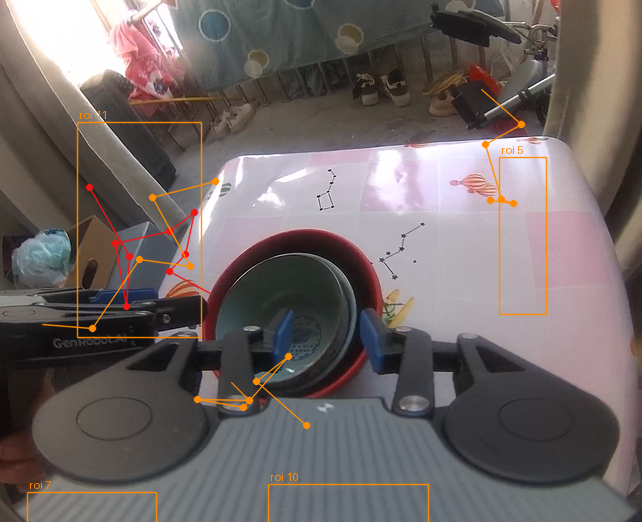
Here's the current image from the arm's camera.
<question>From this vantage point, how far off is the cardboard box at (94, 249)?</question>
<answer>22.5 in</answer>
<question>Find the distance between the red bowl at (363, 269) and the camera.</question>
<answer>8.9 in</answer>
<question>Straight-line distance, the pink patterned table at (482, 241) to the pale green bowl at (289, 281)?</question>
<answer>8.7 in</answer>
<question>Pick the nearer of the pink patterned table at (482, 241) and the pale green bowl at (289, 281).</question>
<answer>the pale green bowl</answer>
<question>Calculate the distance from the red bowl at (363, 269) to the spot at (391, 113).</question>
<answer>53.1 in</answer>
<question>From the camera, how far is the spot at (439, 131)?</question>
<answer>46.7 in</answer>
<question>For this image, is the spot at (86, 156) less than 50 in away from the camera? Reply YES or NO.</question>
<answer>YES</answer>
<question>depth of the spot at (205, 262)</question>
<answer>16.6 in</answer>
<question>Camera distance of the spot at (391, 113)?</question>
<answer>53.7 in</answer>
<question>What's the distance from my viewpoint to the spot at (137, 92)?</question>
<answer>63.0 in</answer>
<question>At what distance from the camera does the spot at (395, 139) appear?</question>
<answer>48.7 in</answer>
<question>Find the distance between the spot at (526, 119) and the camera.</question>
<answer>42.7 in</answer>
